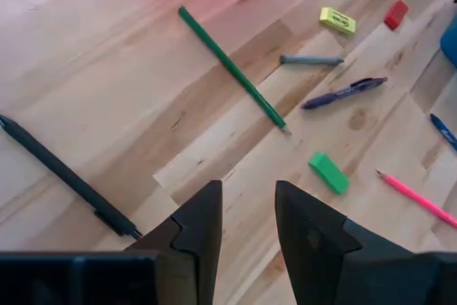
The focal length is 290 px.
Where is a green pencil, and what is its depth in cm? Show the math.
Position in the image: (201, 33)
Edge pixels: (179, 8), (289, 132)
Apparent size = sqrt((289 - 179)^2 + (132 - 8)^2) = 166 px
Physical size: about 17.2 cm
Distance = focal length * physical size / apparent size = 290 * 17.2 / 166 = 30.0 cm
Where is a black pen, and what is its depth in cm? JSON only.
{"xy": [107, 213], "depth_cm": 23.5}
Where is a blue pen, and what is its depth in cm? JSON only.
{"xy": [436, 120], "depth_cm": 39.6}
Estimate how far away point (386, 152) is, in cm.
35.7
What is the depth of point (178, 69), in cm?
28.8
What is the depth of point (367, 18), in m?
0.400
